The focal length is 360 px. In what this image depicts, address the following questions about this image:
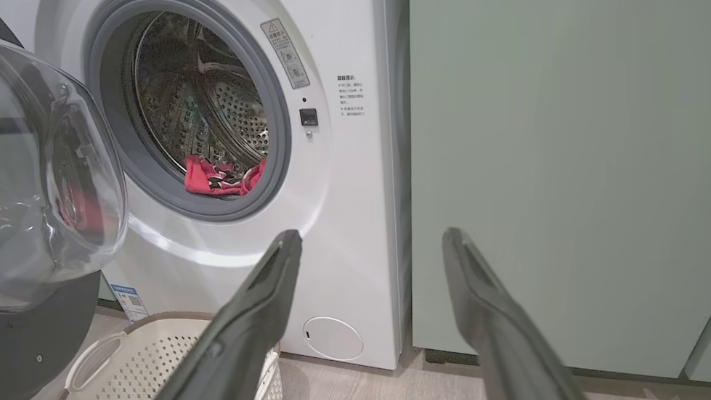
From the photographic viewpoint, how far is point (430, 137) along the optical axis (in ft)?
1.47

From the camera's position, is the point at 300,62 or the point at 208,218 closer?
the point at 300,62

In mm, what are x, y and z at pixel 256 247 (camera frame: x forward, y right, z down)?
(617, -169, 82)

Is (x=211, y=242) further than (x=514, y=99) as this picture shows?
Yes

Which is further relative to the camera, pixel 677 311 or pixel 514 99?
pixel 677 311

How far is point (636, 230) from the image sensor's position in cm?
43.3

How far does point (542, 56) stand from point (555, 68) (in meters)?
0.02

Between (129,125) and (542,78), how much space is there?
646 mm

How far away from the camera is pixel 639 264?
45.2 centimetres

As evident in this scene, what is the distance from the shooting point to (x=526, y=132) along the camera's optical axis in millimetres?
416

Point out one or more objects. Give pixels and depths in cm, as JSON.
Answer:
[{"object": "washing machine", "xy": [341, 197], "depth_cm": 50.6}, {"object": "cream basket", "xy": [115, 371], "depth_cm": 61.2}]

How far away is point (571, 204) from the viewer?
44.0 centimetres

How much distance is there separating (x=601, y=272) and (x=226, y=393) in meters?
0.55

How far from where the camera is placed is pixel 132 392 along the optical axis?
2.088ft

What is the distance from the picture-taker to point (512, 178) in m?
0.44

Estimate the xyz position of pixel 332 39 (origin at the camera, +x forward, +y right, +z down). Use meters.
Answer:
(0.414, -0.026, -0.183)

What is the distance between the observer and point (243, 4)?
0.45 m

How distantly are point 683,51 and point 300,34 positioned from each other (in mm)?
411
